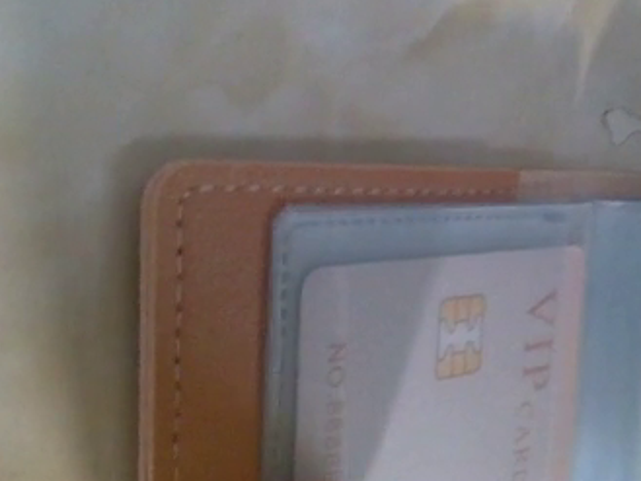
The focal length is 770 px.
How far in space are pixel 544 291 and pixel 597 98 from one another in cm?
4.2

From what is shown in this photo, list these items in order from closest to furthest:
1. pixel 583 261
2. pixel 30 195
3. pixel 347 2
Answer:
1. pixel 30 195
2. pixel 347 2
3. pixel 583 261

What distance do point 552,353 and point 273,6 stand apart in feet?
0.219

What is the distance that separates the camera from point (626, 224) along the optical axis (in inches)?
5.02

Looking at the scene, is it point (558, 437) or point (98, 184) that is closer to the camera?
point (98, 184)

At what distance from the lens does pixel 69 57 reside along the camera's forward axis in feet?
0.254

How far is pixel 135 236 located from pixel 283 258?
0.016 metres

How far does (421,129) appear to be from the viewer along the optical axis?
0.109 meters

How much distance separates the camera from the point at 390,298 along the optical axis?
0.315 feet

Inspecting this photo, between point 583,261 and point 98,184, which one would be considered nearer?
point 98,184

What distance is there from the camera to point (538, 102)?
0.125 metres

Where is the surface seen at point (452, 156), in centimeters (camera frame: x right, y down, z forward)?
(2.0, -1.2, 11.4)

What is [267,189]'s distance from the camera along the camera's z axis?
3.42 inches

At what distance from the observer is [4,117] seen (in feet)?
0.244

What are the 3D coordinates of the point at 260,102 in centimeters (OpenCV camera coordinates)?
(-0.7, -1.6, 9.2)

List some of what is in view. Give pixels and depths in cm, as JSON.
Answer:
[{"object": "small bifold leather card holder", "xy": [205, 339], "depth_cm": 8.4}]

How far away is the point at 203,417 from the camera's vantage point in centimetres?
8.5

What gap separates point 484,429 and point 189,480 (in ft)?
0.148
